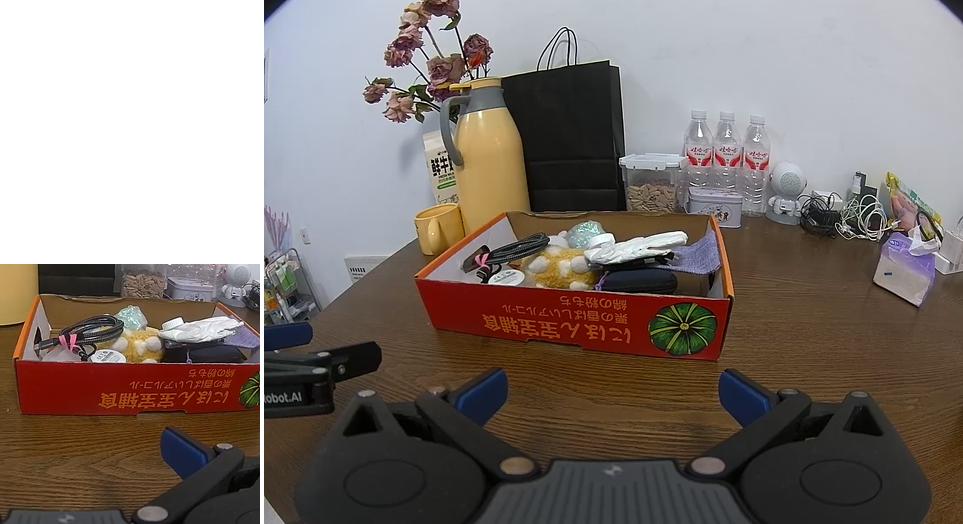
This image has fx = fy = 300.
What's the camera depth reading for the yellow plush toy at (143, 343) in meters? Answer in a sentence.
From the lens, the yellow plush toy at (143, 343) is about 0.395 m away.
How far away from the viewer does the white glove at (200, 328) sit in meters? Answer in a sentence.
The distance from the camera to the white glove at (200, 328) is 0.359 m.
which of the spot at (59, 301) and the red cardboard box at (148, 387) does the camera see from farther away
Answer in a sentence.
Out of the spot at (59, 301) and the red cardboard box at (148, 387), the one further from the camera is the spot at (59, 301).
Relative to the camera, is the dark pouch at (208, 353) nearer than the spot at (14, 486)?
no
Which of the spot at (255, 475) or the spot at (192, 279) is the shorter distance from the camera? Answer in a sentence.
In this photo, of the spot at (255, 475) and the spot at (192, 279), the one closer to the camera is the spot at (255, 475).
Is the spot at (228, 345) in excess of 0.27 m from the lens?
yes
